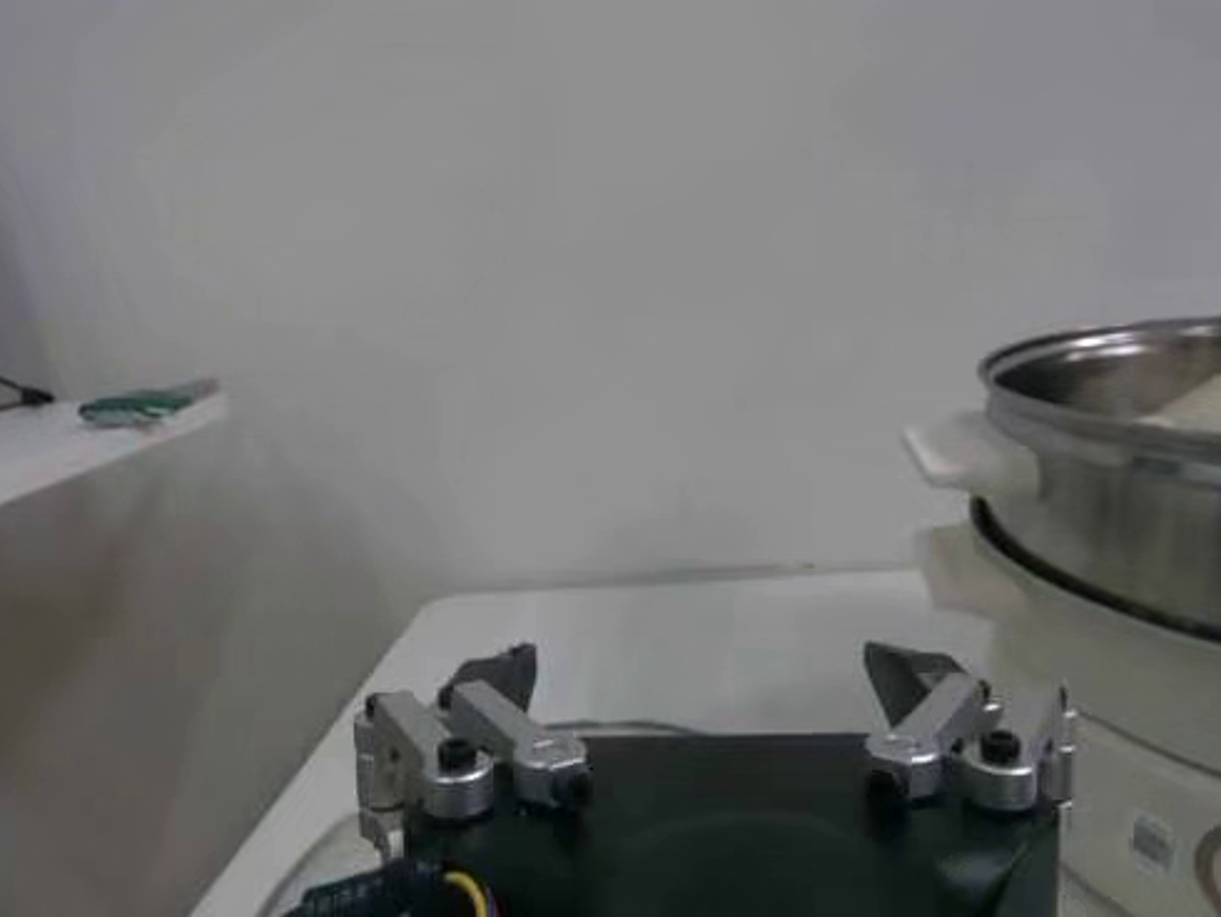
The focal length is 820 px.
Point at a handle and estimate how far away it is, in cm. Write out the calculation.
Position in the image: (970, 459)
Edges: (910, 454), (1032, 454)
Apparent size = 1032 - 910 = 122 px
Actual size ~ 5.1 cm
Distance = focal length * actual size / apparent size = 820 * 5.1 / 122 = 34.3 cm
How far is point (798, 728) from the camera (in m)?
0.498
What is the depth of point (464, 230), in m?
0.655
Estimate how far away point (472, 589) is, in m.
0.743
